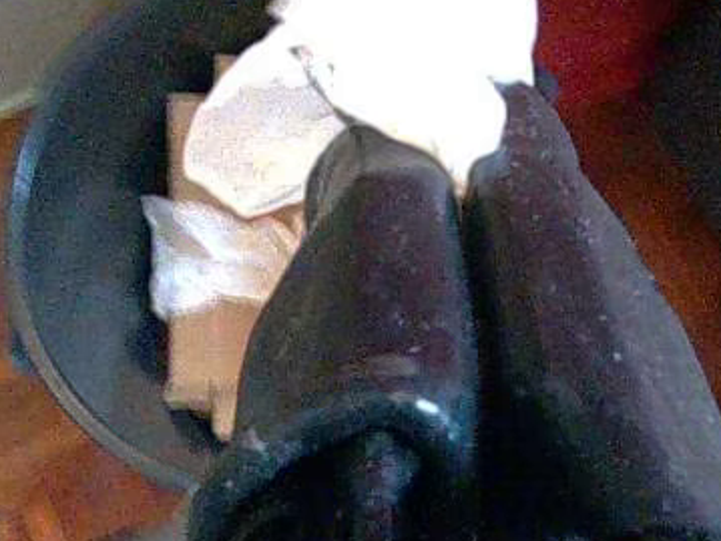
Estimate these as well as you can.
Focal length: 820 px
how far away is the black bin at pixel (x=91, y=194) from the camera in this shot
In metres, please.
0.479 metres
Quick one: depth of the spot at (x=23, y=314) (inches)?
16.1 inches
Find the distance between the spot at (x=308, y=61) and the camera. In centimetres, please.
8.7 centimetres
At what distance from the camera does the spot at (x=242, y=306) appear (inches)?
20.3 inches
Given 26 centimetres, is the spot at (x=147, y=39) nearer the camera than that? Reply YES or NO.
NO
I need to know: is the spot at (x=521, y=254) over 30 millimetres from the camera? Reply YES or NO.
YES
